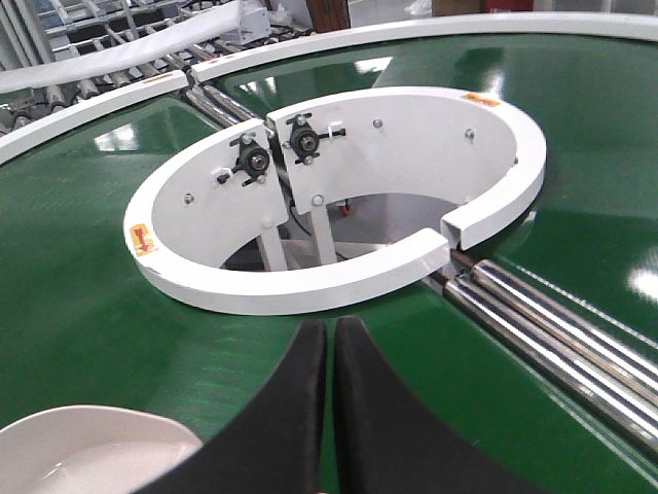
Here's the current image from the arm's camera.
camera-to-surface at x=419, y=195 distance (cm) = 106.3
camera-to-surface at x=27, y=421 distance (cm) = 43.2
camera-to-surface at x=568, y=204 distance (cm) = 66.4
